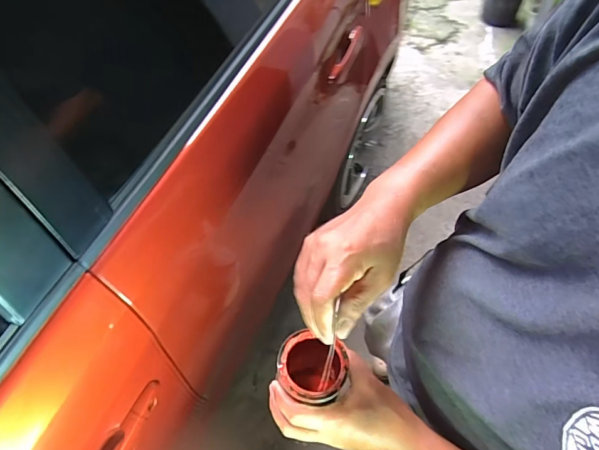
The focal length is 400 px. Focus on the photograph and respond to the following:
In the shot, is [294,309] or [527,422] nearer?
[527,422]

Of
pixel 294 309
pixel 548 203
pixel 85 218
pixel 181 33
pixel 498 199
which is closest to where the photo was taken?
pixel 548 203

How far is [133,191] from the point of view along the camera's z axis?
535mm

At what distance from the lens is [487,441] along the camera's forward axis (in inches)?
14.09

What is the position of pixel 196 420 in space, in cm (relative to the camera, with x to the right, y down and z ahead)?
(-34.5, 65.4, 133.5)

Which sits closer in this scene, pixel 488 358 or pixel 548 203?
pixel 548 203

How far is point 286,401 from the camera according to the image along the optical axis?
1.315ft

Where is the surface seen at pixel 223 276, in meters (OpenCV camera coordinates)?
(-0.209, 0.143, 1.114)

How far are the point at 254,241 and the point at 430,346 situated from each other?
1.057 m

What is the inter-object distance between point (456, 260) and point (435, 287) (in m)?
0.039

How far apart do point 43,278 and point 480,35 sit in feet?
9.124

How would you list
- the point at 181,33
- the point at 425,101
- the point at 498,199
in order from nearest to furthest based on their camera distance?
the point at 498,199 → the point at 181,33 → the point at 425,101

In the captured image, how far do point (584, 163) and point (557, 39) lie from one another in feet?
0.325

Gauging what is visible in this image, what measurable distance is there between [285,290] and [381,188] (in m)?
1.180

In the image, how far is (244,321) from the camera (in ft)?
4.774

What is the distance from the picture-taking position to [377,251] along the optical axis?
0.331 m

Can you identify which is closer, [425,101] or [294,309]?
[294,309]

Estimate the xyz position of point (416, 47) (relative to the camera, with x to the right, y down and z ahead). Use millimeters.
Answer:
(690, -1040, 2372)

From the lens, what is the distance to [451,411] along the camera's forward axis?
1.286 feet

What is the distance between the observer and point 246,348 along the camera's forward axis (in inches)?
57.78

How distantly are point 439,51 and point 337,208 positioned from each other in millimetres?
1386

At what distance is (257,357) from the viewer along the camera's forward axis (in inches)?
54.69

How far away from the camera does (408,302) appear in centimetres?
48.2
